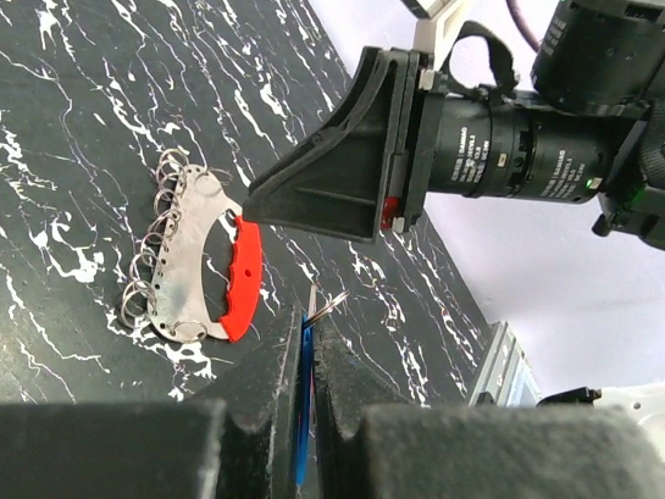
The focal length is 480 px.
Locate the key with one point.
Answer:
[306, 371]

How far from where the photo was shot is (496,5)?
0.651m

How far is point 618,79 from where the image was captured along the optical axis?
24.0 centimetres

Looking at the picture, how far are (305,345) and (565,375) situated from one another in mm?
775

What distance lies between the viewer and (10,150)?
0.889ft

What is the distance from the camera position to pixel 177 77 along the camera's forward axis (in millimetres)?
413

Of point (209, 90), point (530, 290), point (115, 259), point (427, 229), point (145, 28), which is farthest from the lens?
point (530, 290)

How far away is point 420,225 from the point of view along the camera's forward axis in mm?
689

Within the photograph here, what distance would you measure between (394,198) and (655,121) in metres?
0.134

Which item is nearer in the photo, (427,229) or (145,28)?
(145,28)

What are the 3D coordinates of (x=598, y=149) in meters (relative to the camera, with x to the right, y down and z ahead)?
(0.145, -0.054, 0.266)

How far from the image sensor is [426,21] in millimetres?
251

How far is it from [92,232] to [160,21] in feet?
0.780

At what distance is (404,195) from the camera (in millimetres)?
268

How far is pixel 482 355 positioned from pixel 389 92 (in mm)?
523

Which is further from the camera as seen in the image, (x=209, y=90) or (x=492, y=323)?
(x=492, y=323)

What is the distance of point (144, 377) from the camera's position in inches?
10.99

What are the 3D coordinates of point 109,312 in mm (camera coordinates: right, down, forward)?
(-133, 38, 278)
